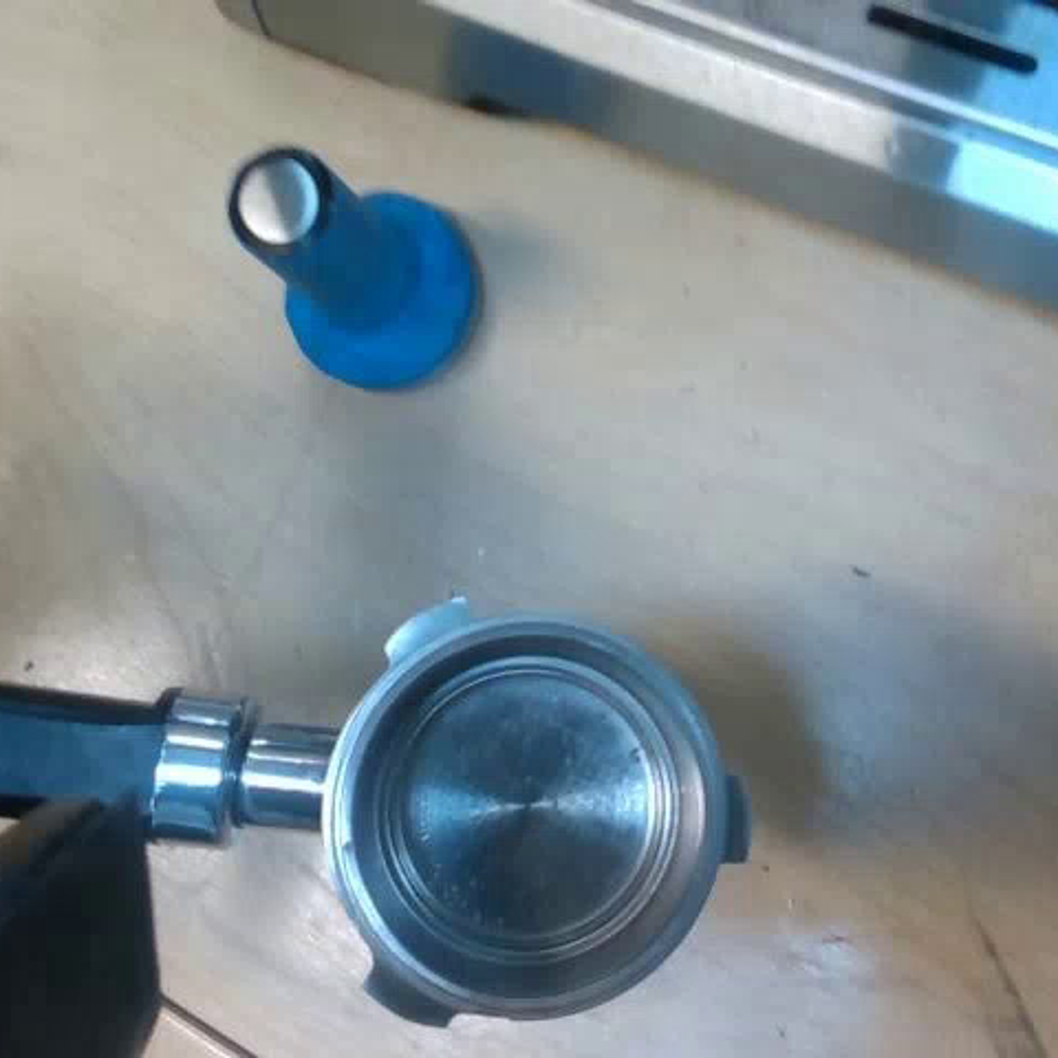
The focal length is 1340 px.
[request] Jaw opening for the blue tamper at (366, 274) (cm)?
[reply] Approx. 4.7 cm.
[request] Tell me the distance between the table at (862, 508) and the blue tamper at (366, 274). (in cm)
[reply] Approx. 13.0 cm.
